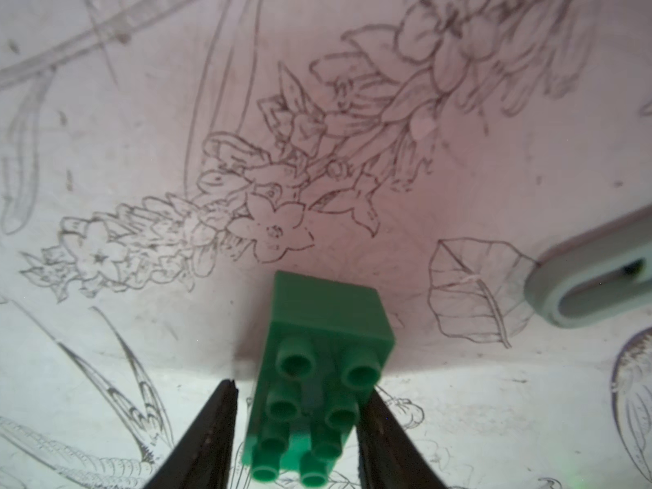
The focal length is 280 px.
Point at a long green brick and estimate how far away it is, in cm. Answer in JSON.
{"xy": [324, 339], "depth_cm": 7.0}
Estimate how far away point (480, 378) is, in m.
0.101
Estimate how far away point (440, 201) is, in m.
0.071
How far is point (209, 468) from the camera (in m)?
0.069
